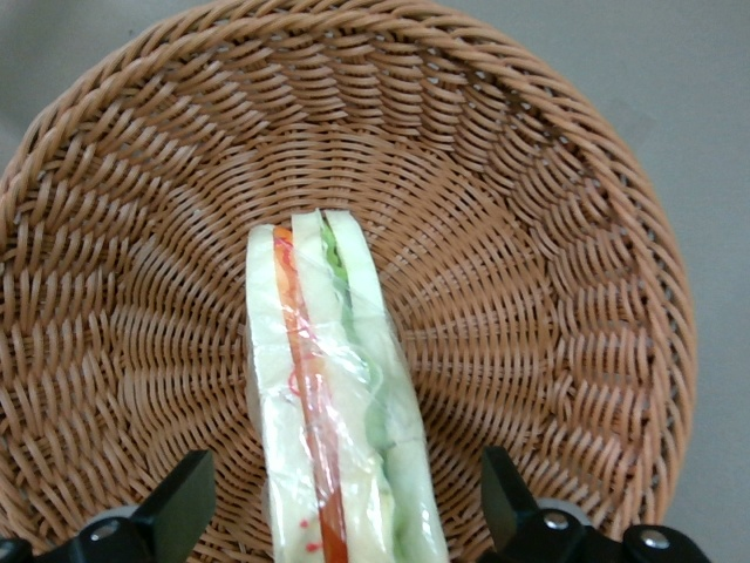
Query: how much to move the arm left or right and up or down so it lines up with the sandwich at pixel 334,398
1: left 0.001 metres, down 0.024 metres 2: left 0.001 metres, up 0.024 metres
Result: 2: left 0.001 metres, up 0.024 metres
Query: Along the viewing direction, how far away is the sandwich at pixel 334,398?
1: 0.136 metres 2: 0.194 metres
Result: 1: 0.136 metres
